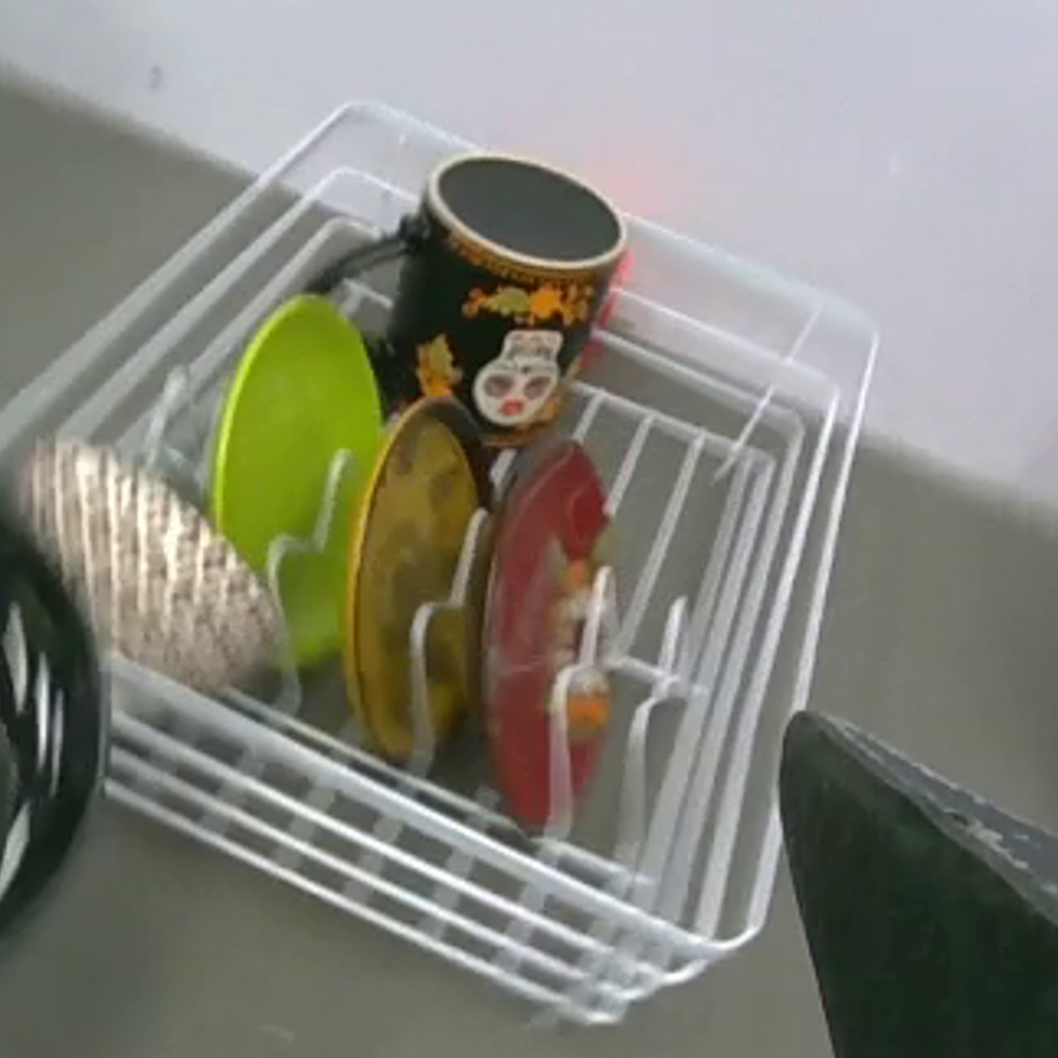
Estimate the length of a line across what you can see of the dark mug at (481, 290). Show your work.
Physical span ≈ 11.5 cm
Endpoints: (370, 243), (587, 335)
Span in pixels = √((587 - 370)² + (335 - 243)²) = 236 px
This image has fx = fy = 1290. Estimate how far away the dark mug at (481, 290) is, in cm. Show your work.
Distance from the camera = focal length · physical span / span in pixels = 1290 · 11.5 / 236 = 62.9 cm
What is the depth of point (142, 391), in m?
0.67
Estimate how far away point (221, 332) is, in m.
0.72
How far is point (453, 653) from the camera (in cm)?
52.4
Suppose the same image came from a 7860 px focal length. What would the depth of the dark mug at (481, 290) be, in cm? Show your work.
Distance from the camera = focal length · physical span / span in pixels = 7860 · 11.5 / 236 = 383.0 cm
